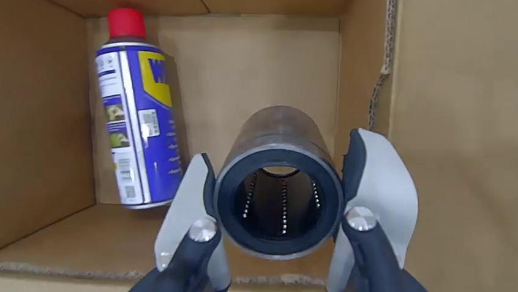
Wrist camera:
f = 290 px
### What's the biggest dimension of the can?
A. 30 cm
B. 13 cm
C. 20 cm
C

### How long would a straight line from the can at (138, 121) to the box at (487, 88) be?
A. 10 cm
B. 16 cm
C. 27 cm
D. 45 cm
C

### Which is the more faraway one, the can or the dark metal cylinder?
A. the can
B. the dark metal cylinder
A

